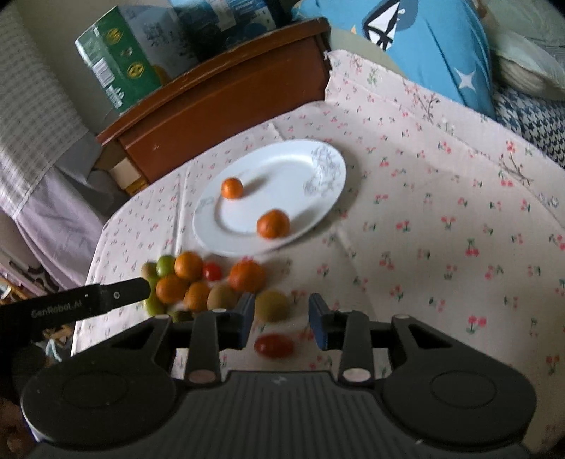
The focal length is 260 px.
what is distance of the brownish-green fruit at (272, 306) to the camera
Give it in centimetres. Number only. 20.0
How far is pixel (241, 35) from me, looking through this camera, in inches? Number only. 20.0
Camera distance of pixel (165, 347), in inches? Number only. 2.9
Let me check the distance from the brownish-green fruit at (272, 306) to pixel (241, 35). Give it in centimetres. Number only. 64.1
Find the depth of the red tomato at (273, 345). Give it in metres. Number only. 0.180
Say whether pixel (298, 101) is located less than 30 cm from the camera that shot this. No.
